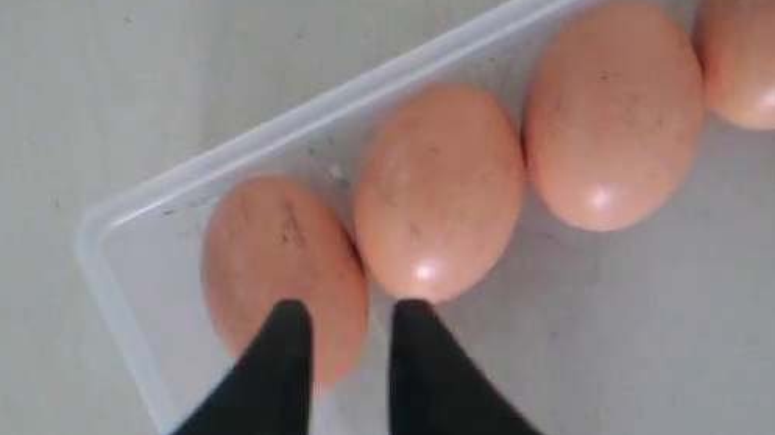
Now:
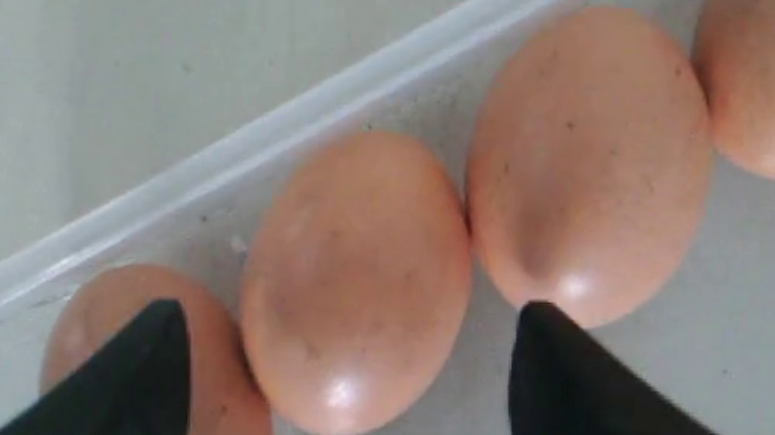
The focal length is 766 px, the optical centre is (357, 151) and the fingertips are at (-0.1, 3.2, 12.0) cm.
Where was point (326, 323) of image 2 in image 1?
[425, 212]
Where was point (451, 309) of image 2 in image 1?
[510, 210]
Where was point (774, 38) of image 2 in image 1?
[750, 24]
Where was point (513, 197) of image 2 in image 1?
[561, 127]
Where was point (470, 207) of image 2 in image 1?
[525, 138]
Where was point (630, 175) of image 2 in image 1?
[646, 116]
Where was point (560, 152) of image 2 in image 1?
[596, 97]
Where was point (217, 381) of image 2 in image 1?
[336, 256]
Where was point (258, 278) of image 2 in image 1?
[367, 183]
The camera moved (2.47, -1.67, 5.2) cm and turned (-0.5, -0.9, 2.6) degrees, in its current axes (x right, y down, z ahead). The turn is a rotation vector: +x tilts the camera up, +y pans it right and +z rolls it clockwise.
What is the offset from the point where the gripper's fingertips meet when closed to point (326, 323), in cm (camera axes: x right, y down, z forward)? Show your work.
Same point in image 1: (425, 212)
Lens distortion: small
With the camera's turn undone = (425, 212) rotated by (0.5, 0.9, -2.6) degrees = (440, 202)
Shift in y = 202 - 323 = -121 px
Pixels from centre = 202 - 151 = 51 px
Depth = (focal length * move down - pixels from centre * move ahead) / shift = (766 * (-1.67) - 51 * 5.2) / (-121) = (-1279.22 - 265.2) / (-121) = -1544.42 / (-121) = 12.8 cm
Right of the camera = (x - centre x) * depth / focal length = (326 - 357) * 12.8 / 766 = -0.5 cm
Down from the camera = (y - centre y) * depth / focal length = (323 - 151) * 12.8 / 766 = 2.9 cm
From the fingertips = (right, down, depth) - fingertips = (-0.5, 2.9, 12.8) - (-0.1, 3.2, 12.0) = (-0.4, -0.3, 0.8) cm
Is that point where the fingertips would close? maybe
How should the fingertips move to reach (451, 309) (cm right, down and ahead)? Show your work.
Same point in image 1: (510, 210)
Lens distortion: small
With the camera's turn undone = (510, 210) rotated by (0.5, 0.9, -2.6) degrees = (525, 196)
Shift in y = 196 - 309 = -113 px
Pixels from centre = 196 - 151 = 45 px
Depth = (focal length * move down - pixels from centre * move ahead) / shift = (766 * (-1.67) - 45 * 5.2) / (-113) = (-1279.22 - 234) / (-113) = -1513.22 / (-113) = 13.4 cm
Right of the camera = (x - centre x) * depth / focal length = (451 - 357) * 13.4 / 766 = 1.6 cm
Down from the camera = (y - centre y) * depth / focal length = (309 - 151) * 13.4 / 766 = 2.8 cm
From the fingertips = (right, down, depth) - fingertips = (1.6, 2.8, 13.4) - (-0.1, 3.2, 12.0) = (1.7, -0.4, 1.4) cm
Is that point where the fingertips would close? maybe
